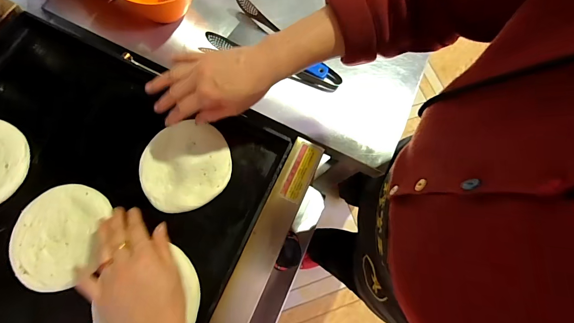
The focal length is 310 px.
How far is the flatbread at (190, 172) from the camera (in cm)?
43.5
